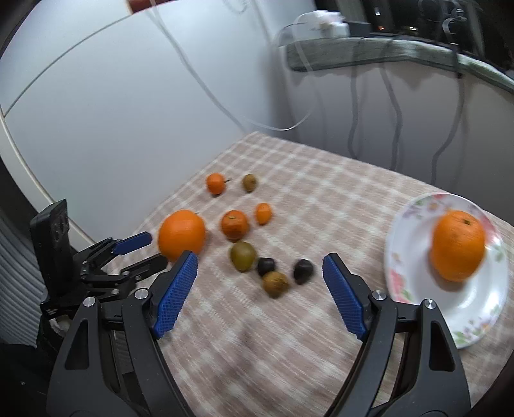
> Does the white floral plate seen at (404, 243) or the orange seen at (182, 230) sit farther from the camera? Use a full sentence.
From the camera's viewpoint, the farther of the white floral plate seen at (404, 243) and the orange seen at (182, 230) is the orange.
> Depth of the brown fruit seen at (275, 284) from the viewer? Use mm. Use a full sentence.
The brown fruit seen at (275, 284) sits 180 millimeters from the camera.
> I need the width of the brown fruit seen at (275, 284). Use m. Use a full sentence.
The physical width of the brown fruit seen at (275, 284) comes out to 0.024 meters.
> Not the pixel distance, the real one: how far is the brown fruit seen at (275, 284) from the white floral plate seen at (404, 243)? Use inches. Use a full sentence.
The brown fruit seen at (275, 284) and the white floral plate seen at (404, 243) sit about 5.5 inches from each other.
